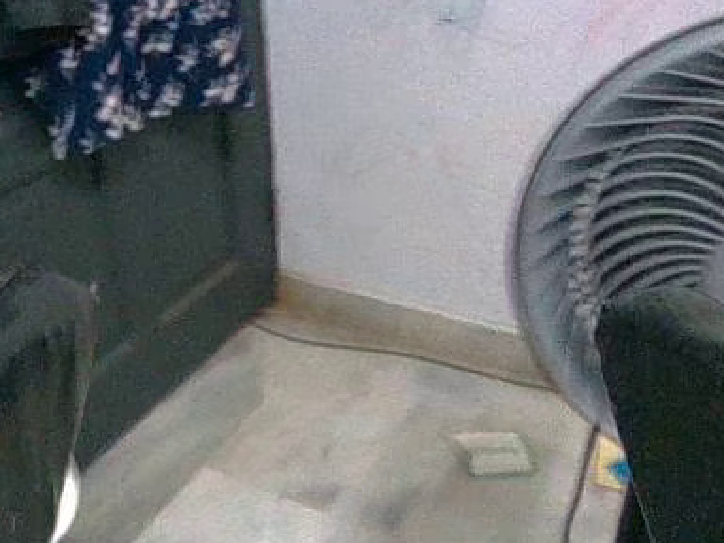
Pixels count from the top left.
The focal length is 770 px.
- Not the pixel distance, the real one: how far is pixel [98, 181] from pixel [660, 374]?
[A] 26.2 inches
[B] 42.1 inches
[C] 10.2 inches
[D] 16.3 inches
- [B]
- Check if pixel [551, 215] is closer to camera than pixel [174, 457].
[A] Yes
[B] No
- [A]
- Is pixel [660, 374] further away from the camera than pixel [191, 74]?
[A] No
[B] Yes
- [A]
